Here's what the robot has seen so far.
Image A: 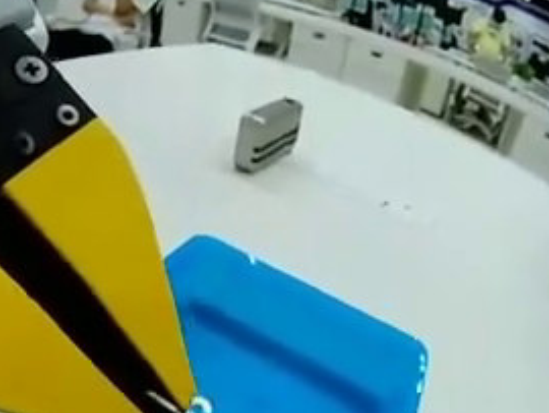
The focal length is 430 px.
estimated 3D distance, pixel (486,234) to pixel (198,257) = 0.42 m.
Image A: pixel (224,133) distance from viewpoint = 0.58 m.
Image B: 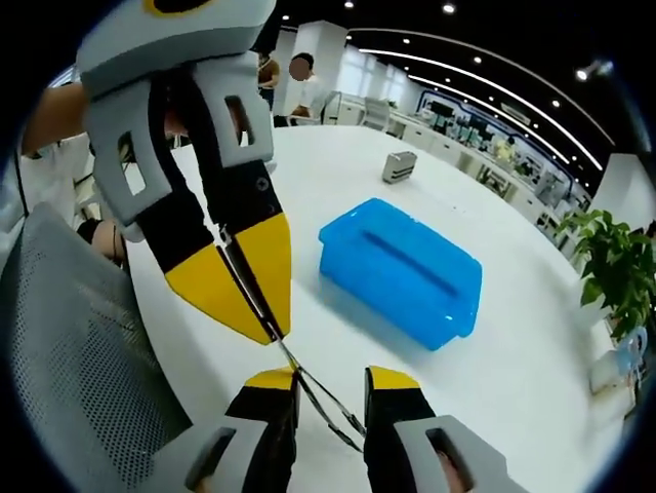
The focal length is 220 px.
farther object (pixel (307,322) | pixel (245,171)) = Pixel (307,322).
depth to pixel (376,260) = 0.26 m.
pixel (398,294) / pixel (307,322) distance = 0.08 m.
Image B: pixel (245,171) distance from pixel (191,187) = 0.35 m.
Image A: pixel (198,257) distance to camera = 0.28 m.
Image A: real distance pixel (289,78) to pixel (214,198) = 0.62 m.
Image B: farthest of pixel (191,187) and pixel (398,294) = Pixel (191,187).
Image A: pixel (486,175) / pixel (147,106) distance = 0.61 m.
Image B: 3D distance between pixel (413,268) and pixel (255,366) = 0.22 m.
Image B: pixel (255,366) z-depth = 0.15 m.
